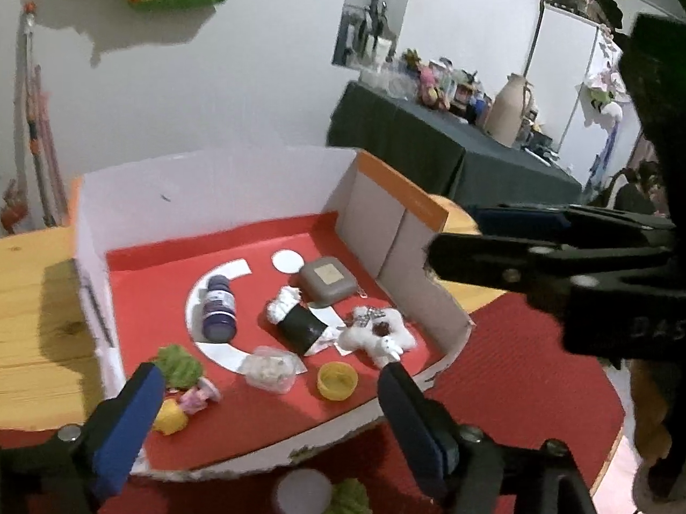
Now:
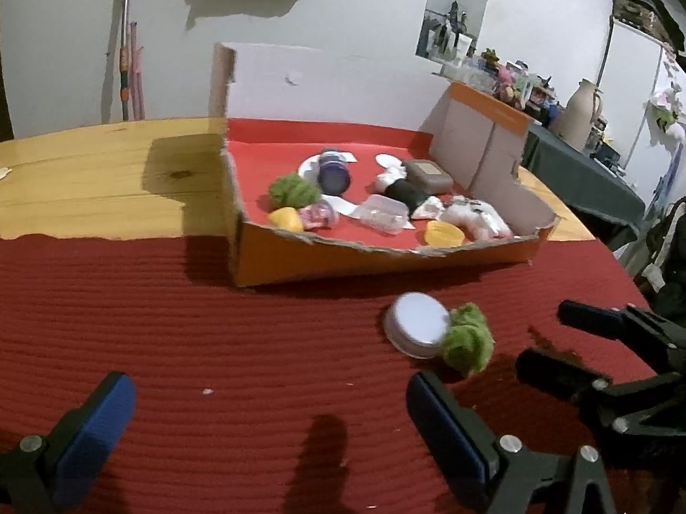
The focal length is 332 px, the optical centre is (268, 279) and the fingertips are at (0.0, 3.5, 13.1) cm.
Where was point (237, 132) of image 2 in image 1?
[118, 264]
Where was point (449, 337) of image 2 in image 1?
out of view
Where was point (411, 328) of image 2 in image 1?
[291, 512]
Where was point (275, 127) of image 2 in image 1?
[159, 248]
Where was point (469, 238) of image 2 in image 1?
[367, 371]
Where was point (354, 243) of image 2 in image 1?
[231, 469]
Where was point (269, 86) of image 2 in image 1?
[145, 208]
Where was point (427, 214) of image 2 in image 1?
[323, 346]
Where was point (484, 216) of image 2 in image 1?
[385, 341]
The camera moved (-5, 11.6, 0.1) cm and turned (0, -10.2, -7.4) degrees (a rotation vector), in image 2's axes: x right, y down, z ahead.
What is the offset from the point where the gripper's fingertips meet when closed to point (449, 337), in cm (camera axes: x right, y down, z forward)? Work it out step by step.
Match in image 1: out of view, so can't triangulate
Depth by eye ~ 14.7 cm
Right of the camera ~ 9.1 cm
Down from the camera ~ 2.9 cm
Offset = (right, down, depth) - fingertips = (9.1, 2.9, 14.7) - (0.0, 3.5, 13.1) = (9.1, -0.6, 1.6) cm
Between the fingers? no
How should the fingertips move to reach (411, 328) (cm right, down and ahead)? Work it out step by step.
Match in image 1: (291, 512)
Lens distortion: too large to triangulate
Depth by eye ~ 16.0 cm
Right of the camera ~ 7.4 cm
Down from the camera ~ 2.6 cm
Offset = (right, down, depth) - fingertips = (7.4, 2.6, 16.0) - (0.0, 3.5, 13.1) = (7.4, -0.9, 2.9) cm
Between the fingers? no
